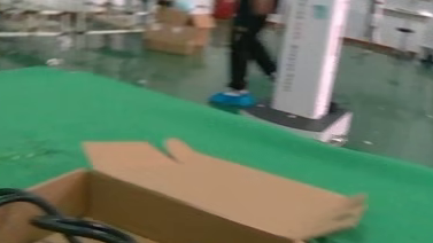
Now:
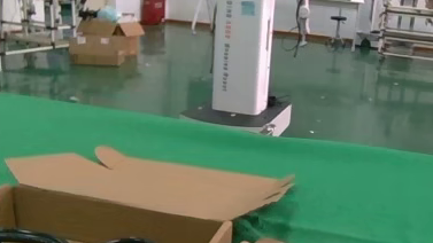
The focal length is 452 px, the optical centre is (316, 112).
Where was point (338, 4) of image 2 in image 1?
[405, 15]
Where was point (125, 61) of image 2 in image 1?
[193, 51]
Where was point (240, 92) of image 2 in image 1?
[303, 94]
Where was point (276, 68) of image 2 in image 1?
[337, 73]
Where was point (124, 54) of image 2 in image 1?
[193, 44]
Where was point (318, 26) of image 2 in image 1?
[384, 36]
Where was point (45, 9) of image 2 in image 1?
out of view
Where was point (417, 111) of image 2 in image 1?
out of view
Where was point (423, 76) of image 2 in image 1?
out of view
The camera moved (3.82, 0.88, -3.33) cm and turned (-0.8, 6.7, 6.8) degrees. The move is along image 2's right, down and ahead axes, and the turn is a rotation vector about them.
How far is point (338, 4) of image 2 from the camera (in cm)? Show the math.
Same point in image 1: (405, 15)
Lens distortion: small
Corrected for the turn = (405, 15) rotated by (0.8, -6.7, -6.8) degrees = (339, 3)
Disparity in x = 339 − 338 = 1 px, too small to triangulate
Estimated depth ≈ 664.4 cm
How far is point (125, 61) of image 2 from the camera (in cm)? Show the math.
Same point in image 1: (193, 51)
Lens distortion: small
Corrected for the turn = (193, 51) rotated by (0.8, -6.7, -6.8) degrees = (127, 61)
Disparity in x = 127 − 125 = 2 px, too small to triangulate
Estimated depth ≈ 501.1 cm
